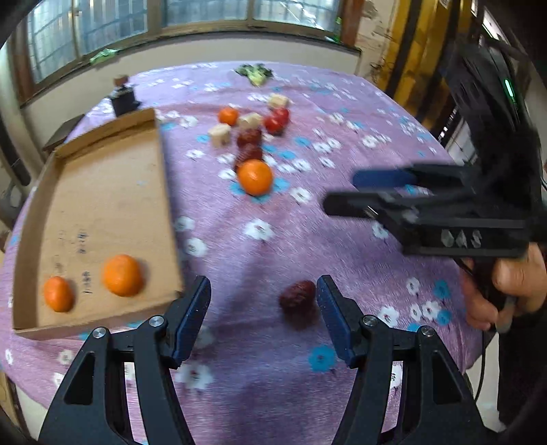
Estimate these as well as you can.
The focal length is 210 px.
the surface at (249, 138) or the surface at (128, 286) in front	The surface at (128, 286).
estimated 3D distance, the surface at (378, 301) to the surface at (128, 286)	8 inches.
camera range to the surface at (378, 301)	6 inches.
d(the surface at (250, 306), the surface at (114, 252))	5 inches.
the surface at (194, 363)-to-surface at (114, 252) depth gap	2 inches.
